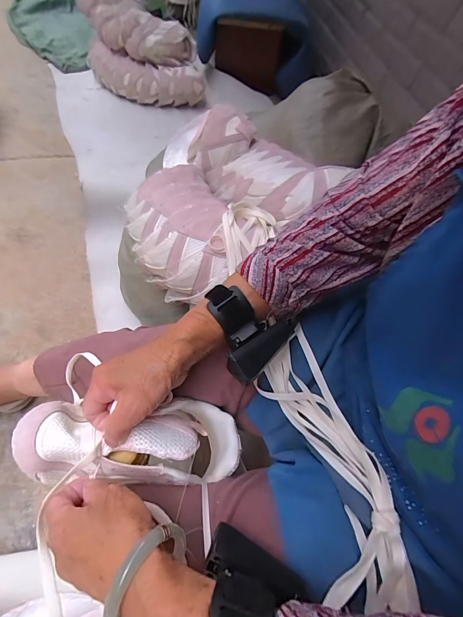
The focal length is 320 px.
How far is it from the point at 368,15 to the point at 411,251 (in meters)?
1.169

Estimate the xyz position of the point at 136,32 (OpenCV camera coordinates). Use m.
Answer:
(-0.337, -0.979, 1.032)

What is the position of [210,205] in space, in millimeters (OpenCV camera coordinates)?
(-34, -154, 459)

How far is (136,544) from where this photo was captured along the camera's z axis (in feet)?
0.717

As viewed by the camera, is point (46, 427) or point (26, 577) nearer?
point (46, 427)

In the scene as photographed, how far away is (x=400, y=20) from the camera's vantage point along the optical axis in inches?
35.00

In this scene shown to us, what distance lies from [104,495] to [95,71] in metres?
1.620

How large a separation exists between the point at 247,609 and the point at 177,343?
0.588ft

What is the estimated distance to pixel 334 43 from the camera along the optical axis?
45.83 inches

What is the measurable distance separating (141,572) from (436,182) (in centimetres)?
31.8

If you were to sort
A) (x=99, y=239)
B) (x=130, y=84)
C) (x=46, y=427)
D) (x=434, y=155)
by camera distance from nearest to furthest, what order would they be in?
(x=434, y=155), (x=46, y=427), (x=99, y=239), (x=130, y=84)

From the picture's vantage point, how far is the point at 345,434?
342mm

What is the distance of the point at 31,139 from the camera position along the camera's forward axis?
3.588 feet

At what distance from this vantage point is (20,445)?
307mm

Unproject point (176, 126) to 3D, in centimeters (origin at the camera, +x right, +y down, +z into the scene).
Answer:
(-23.5, -76.2, 126.1)

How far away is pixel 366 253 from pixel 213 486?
0.901 feet

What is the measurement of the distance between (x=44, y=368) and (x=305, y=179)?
1.616 ft

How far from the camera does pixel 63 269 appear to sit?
81.0 centimetres

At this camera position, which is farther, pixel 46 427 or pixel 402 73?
pixel 402 73

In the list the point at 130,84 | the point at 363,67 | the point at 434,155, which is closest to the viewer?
the point at 434,155

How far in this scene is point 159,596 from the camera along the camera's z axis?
0.197m

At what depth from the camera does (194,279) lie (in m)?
0.442

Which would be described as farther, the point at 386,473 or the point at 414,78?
the point at 414,78
